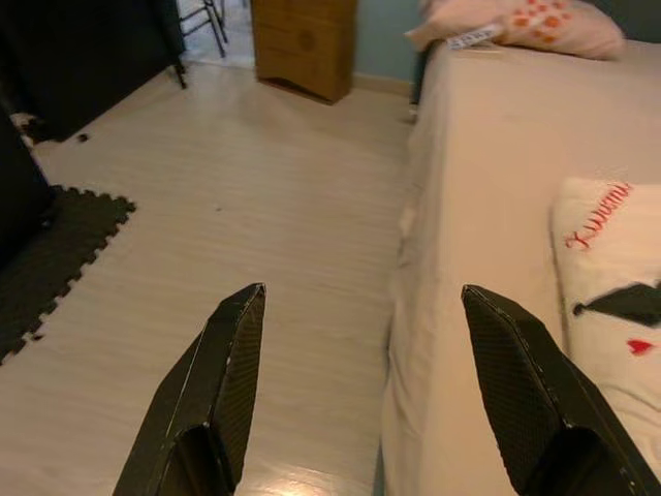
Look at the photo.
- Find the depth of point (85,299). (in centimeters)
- Looks like 99.8cm.
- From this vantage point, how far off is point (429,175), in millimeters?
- 737mm.
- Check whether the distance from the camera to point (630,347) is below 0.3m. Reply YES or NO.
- NO
